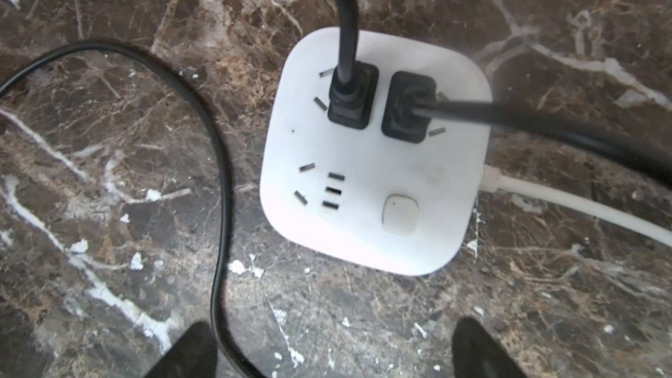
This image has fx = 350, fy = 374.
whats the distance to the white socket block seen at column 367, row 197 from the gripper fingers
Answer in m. About 0.071 m.
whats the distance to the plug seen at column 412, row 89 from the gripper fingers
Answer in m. About 0.095 m.
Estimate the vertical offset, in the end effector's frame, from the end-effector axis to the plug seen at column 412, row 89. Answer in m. 0.041 m up.
